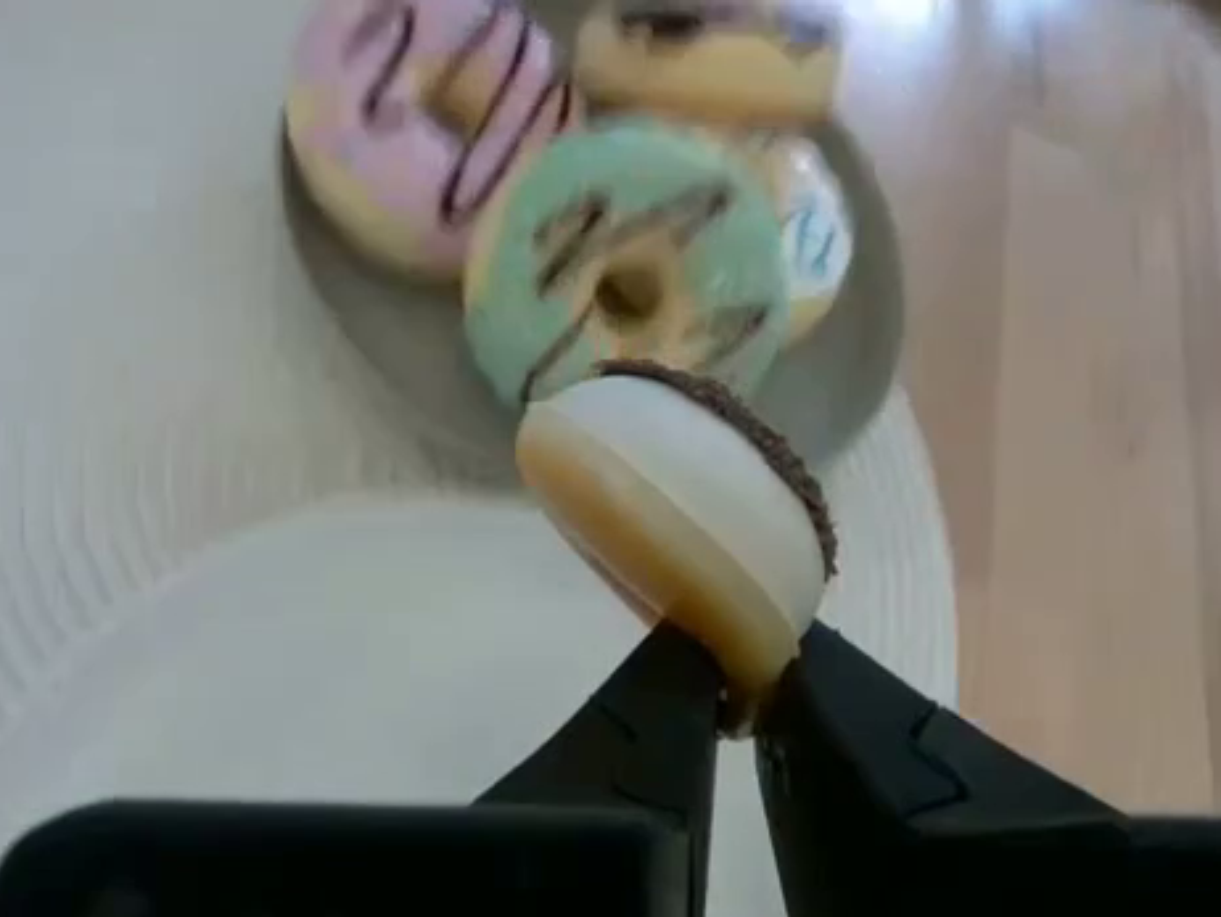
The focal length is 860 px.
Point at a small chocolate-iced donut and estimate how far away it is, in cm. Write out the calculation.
Location: (675, 503)
Opposite edges: (565, 392), (796, 638)
Size in pixels = √((796 - 565)² + (638 - 392)²) = 337 px
Physical size ≈ 3.9 cm
Distance from the camera = focal length × physical size / size in pixels = 860 × 3.9 / 337 = 10.0 cm
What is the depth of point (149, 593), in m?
0.171
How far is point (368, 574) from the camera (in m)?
0.196
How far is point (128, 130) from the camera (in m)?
0.224
